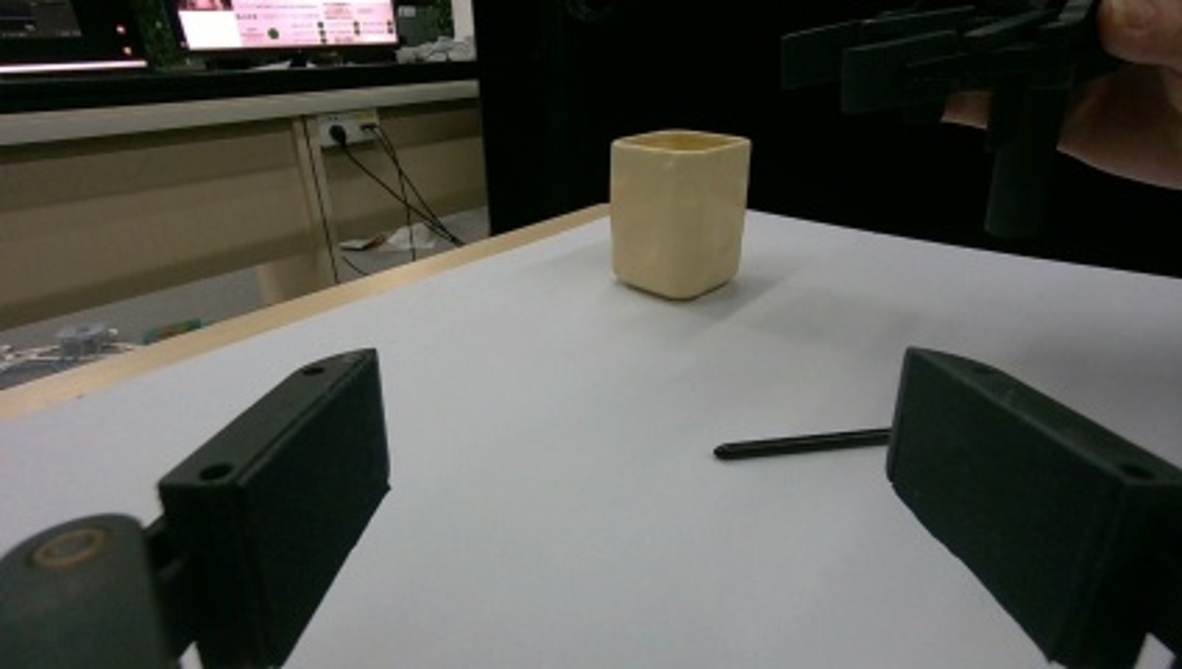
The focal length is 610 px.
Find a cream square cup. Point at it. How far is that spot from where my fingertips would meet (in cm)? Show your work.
Where the fingertips would meet: pixel (641, 374), depth ≈ 11.4 cm
Cream square cup: pixel (678, 168), depth ≈ 40.3 cm
Forward = object depth - fingertip depth = 40.3 - 11.4 = 28.9 cm
Right of the fingertips ≈ 4.9 cm
Down from the fingertips ≈ -11.8 cm
Straight-line distance = √(forward² + right² + down²) = √(28.9² + 4.9² + (-11.8)²) = 31.6 cm
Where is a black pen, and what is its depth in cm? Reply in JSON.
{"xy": [862, 439], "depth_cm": 29.2}
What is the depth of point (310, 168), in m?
1.494
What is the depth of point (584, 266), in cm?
52.3
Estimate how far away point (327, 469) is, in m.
0.078
